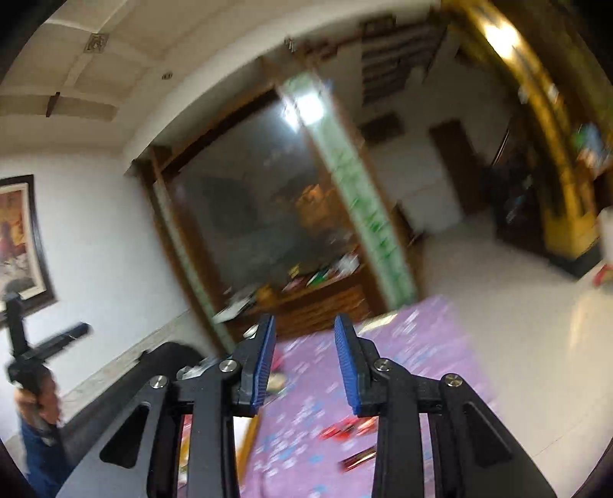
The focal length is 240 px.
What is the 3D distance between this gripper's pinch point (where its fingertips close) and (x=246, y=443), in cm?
56.4

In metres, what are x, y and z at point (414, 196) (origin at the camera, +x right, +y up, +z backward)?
(2.110, 1.203, -4.118)

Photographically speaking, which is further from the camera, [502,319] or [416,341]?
[502,319]

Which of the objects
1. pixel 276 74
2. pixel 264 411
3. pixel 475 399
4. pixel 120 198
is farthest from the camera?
pixel 120 198

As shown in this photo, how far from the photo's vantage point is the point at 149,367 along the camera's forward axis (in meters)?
1.254

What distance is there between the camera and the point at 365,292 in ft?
4.797

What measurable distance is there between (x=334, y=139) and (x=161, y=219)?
1633mm

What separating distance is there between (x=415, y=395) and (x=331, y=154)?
5.116 feet

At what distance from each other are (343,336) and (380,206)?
4.898 feet

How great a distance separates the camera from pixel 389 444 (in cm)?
4.4

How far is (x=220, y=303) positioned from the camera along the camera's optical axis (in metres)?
1.850

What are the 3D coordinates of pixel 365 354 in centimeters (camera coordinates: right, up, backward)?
(2.3, -3.7, -8.4)

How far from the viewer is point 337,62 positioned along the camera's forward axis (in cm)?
201.9

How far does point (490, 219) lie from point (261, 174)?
403.9cm

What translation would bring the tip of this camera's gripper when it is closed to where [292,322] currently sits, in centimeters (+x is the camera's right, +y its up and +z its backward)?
(-8.8, -40.8, -145.7)

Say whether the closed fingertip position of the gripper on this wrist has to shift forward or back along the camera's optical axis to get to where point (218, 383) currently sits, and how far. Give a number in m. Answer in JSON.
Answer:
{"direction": "back", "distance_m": 0.063}

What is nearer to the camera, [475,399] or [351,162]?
[475,399]

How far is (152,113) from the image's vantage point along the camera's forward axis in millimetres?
1513

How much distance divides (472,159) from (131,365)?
5.953 m

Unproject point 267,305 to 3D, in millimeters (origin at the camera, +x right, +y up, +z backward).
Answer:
(-270, -338, -1640)

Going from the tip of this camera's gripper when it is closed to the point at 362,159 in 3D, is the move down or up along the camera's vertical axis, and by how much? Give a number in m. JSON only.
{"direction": "up", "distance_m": 0.674}

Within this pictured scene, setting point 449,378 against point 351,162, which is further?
point 351,162

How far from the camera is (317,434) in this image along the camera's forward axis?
0.454 metres

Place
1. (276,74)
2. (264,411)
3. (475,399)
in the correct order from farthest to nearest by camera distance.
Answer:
(276,74) > (264,411) > (475,399)

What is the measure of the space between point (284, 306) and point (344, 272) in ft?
1.552

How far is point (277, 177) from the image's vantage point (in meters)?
1.596

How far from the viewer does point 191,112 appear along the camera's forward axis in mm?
1559
